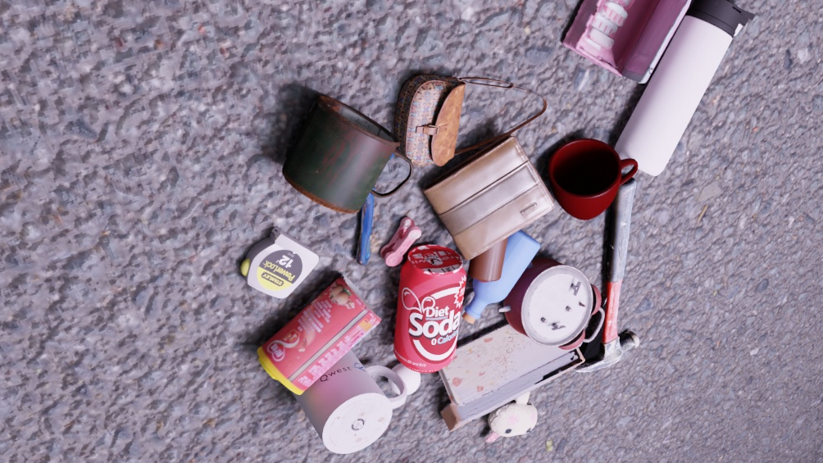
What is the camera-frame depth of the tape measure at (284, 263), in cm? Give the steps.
Opposite edges: (250, 247), (302, 282)
True span across the view ≈ 6.3 cm
Span in pixels = √((302 - 250)² + (282 - 247)²) = 63 px
Focal length ≈ 750 px
Distance from the camera = focal length × true span / span in pixels = 750 × 6.3 / 63 = 75.0 cm
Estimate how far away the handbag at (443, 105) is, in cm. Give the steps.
Opposite edges: (396, 99), (547, 108)
True span across the view ≈ 16.1 cm
Span in pixels = √((547 - 396)² + (108 - 99)²) = 151 px
Distance from the camera = focal length × true span / span in pixels = 750 × 16.1 / 151 = 80.0 cm
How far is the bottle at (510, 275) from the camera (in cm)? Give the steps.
Opposite edges: (532, 237), (464, 318)
True span across the view ≈ 13.1 cm
Span in pixels = √((532 - 464)² + (318 - 237)²) = 106 px
Distance from the camera = focal length × true span / span in pixels = 750 × 13.1 / 106 = 92.7 cm
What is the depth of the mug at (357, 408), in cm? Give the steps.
Opposite edges: (320, 437), (396, 373)
True span across the view ≈ 11.4 cm
Span in pixels = √((396 - 320)² + (437 - 373)²) = 99 px
Distance from the camera = focal length × true span / span in pixels = 750 × 11.4 / 99 = 86.4 cm
